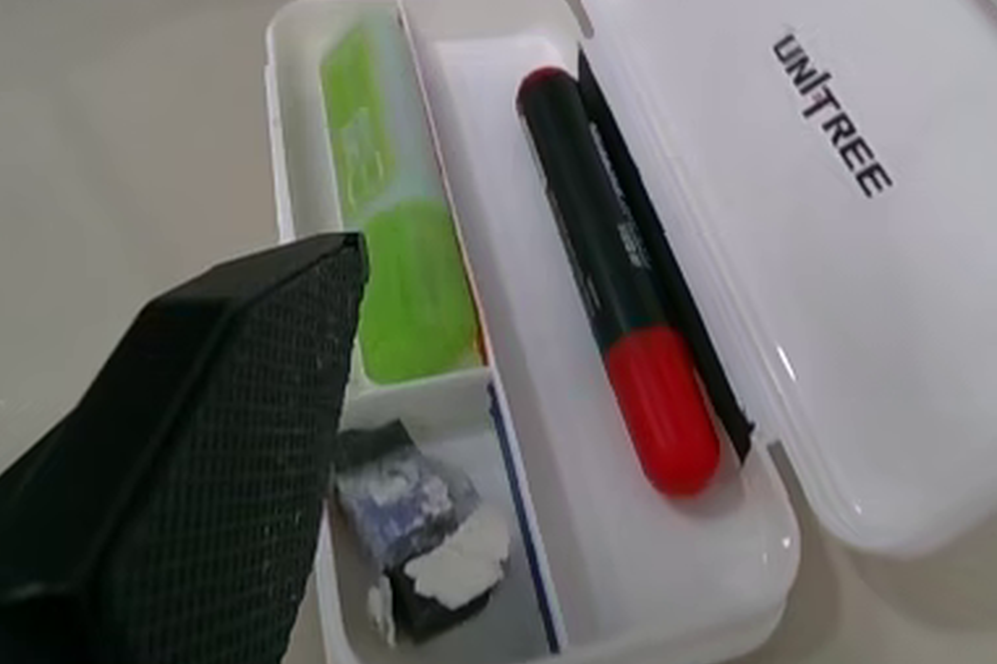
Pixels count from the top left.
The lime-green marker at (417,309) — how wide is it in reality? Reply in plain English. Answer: I'd say 0.026m.
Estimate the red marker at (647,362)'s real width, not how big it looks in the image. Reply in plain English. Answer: Best guess: 0.017m.
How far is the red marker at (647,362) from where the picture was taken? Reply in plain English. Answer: About 0.223m from the camera.
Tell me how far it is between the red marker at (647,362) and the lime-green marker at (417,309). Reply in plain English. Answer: Best guess: 0.051m.
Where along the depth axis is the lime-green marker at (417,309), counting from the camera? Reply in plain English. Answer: It's roughly 0.223m from the lens.
